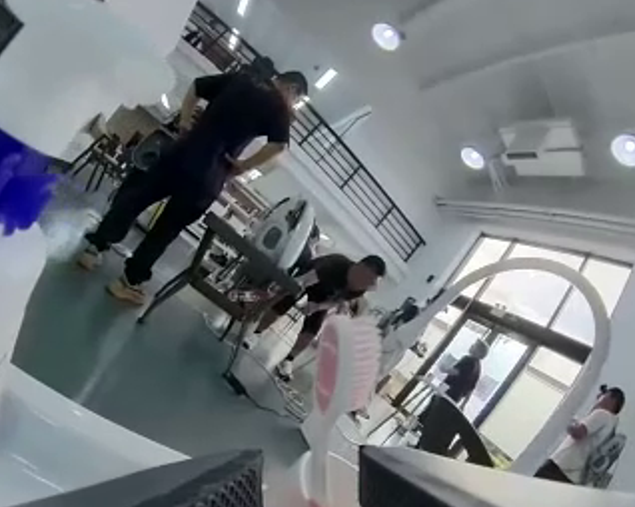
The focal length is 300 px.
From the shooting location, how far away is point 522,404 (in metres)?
3.685

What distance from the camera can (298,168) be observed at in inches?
229.09

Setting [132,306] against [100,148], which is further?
[100,148]

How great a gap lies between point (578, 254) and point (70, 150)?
7.501 m

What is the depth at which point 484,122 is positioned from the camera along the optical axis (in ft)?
18.416

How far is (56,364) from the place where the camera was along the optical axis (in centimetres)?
72.6

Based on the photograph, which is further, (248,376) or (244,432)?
(248,376)

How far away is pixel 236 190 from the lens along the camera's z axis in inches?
247.57

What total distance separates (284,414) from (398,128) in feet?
21.393

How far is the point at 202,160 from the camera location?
1.412m

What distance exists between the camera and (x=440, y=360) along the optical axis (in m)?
5.198

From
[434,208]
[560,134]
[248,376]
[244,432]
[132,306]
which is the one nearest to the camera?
[244,432]

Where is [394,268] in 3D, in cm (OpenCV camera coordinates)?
(174.0, 31.3, 673.8)

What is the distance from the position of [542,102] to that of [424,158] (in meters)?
2.851

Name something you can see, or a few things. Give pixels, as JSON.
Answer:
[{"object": "pink toothbrush", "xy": [340, 372]}]

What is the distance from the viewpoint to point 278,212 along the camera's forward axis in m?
1.560

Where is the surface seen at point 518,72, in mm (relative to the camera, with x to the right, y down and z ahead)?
(3282, -3137, 4285)

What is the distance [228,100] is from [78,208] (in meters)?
1.720
